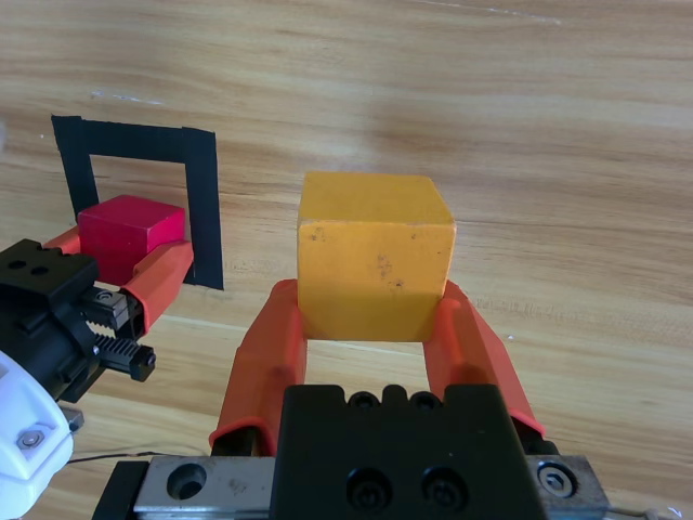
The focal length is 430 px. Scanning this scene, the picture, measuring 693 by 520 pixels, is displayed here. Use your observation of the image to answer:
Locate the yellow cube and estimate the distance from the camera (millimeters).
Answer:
(374, 255), 119 millimeters

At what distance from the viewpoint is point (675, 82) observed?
192mm

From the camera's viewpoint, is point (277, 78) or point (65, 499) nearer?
point (277, 78)

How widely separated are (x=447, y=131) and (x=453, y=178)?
0.97 inches

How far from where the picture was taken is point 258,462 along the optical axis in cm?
7.8

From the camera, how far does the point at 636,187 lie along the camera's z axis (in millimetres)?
215

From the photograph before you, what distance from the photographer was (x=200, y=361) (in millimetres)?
315

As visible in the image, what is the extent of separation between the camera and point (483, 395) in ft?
0.27

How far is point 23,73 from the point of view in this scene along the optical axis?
239mm

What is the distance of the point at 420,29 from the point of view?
0.20m

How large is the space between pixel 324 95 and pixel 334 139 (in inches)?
0.88

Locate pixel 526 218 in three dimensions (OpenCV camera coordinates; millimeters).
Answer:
(98, -28, 231)

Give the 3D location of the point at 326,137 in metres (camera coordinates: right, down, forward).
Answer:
(-0.011, -0.071, 0.228)

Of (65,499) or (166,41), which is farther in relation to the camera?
(65,499)

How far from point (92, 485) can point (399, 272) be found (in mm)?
444

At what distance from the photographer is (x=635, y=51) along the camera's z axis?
18.9 cm

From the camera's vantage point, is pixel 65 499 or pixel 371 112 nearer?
pixel 371 112

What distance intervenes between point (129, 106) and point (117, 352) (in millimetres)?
139
